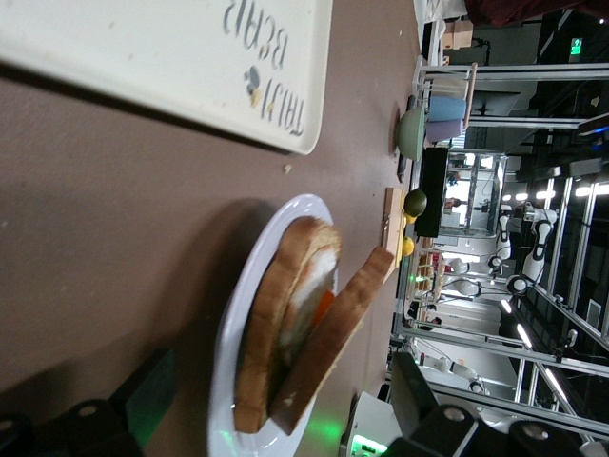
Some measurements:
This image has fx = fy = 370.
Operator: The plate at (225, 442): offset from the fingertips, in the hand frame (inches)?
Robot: 1.3 inches left, 2.0 inches down and 1.0 inches forward from the fingertips.
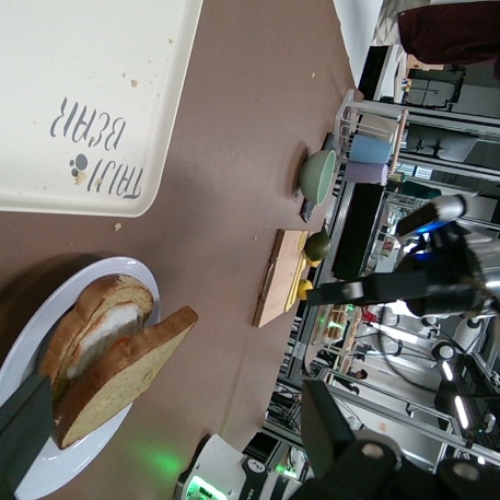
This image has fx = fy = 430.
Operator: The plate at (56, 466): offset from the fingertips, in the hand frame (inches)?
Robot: 4.8 inches left, 6.1 inches down and 7.8 inches forward from the fingertips.
